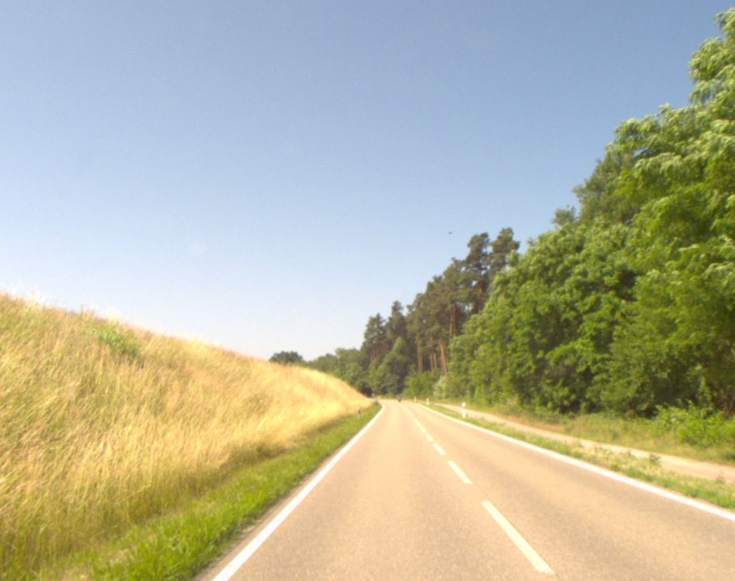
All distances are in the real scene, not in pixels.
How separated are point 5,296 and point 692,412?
85.7 ft

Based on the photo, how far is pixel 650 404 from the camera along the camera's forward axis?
30.8 meters

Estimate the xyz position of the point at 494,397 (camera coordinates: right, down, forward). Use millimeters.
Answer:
(14801, 12455, 72192)

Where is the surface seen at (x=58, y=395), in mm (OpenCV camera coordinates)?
(-5430, 1908, 11346)

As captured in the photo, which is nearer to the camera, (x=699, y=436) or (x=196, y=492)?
(x=196, y=492)

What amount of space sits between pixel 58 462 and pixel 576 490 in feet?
26.7

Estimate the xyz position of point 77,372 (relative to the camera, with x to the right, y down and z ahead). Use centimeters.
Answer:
(-678, 201, 1519)

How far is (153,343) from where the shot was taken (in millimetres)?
25733

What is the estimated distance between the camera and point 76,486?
7.89 m

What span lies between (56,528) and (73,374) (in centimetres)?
901

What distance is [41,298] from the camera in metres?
17.9

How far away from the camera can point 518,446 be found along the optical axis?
19561 mm

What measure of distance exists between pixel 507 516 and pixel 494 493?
80.9 inches

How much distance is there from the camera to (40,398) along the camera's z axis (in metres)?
10.9

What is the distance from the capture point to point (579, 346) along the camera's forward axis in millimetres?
37234

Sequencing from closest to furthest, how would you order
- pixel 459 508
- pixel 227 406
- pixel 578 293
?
1. pixel 459 508
2. pixel 227 406
3. pixel 578 293

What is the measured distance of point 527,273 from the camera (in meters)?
44.4

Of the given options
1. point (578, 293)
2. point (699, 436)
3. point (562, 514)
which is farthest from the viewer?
point (578, 293)

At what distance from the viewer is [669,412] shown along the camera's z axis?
27502mm

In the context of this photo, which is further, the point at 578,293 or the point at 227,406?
the point at 578,293

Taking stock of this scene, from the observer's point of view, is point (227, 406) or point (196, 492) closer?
point (196, 492)

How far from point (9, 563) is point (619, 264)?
35377mm

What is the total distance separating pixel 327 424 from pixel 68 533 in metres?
25.7
